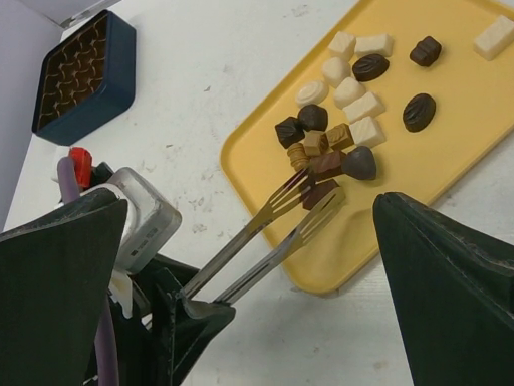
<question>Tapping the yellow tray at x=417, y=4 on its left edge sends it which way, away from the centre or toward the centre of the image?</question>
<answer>Away from the centre.</answer>
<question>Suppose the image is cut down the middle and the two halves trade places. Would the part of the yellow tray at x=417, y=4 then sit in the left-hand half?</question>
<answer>Yes.</answer>
